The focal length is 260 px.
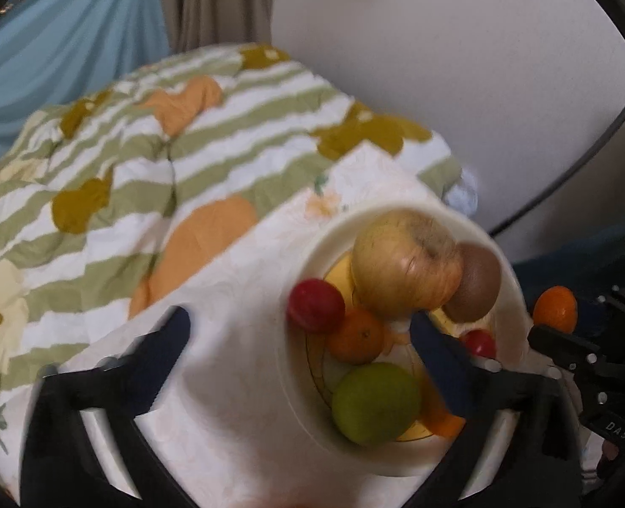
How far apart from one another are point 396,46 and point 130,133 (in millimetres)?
713

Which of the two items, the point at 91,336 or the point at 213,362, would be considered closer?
the point at 213,362

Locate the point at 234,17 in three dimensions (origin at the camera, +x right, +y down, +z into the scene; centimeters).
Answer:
(-33.5, -102.6, 74.9)

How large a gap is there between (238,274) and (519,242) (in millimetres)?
754

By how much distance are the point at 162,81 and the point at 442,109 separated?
839 millimetres

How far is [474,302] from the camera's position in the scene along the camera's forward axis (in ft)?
0.52

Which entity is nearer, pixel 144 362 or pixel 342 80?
pixel 144 362

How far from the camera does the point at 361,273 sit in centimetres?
14.8

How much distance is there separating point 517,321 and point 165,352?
0.784 feet

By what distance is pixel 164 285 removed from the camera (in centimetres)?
32.5

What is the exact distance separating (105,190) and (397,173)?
487mm

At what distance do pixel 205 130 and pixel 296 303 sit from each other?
53.9 cm

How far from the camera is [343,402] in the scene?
4.65 inches

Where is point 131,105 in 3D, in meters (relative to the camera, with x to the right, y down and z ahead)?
(-0.481, -0.385, 0.485)

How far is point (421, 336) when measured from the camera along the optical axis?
9.7 centimetres

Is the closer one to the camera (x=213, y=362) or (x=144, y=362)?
(x=144, y=362)

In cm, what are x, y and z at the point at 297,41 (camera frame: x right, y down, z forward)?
(-4.9, -82.1, 76.6)

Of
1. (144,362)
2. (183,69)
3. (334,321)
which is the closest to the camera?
(144,362)

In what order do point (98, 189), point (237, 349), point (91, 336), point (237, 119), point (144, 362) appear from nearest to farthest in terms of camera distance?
point (144, 362) < point (237, 349) < point (91, 336) < point (98, 189) < point (237, 119)

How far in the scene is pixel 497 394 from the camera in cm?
5.3

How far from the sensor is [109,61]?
620mm

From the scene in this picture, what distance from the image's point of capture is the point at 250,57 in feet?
2.14

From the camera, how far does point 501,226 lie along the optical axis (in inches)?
17.94
